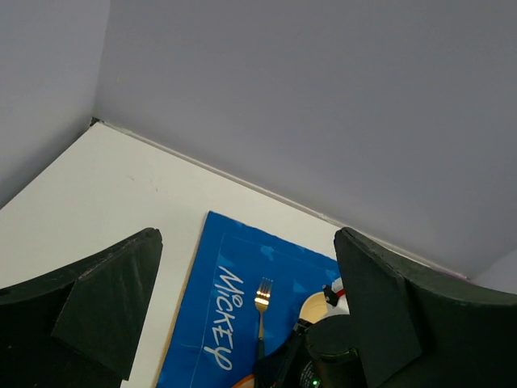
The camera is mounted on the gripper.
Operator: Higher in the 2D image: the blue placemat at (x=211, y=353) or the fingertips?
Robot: the fingertips
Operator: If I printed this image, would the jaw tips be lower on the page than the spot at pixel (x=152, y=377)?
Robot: no
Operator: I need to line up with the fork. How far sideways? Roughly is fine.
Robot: 1 cm right
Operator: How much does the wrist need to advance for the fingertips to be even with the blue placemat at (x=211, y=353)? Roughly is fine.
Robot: 3 cm
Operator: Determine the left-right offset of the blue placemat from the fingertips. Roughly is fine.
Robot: 6 cm left
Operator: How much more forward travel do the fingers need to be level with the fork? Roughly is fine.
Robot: 13 cm
